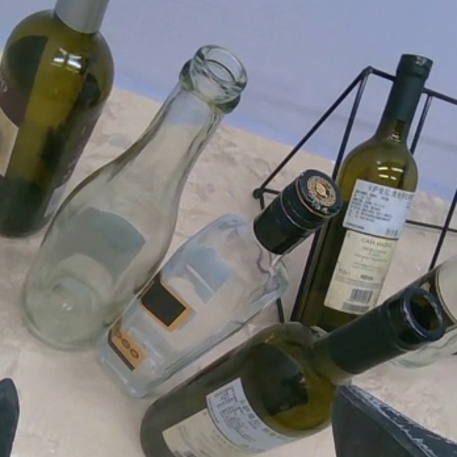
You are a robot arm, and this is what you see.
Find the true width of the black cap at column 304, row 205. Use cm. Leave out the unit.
2.7
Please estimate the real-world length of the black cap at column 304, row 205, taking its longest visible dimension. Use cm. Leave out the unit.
5.2
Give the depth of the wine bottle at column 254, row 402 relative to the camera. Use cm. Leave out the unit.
34.8
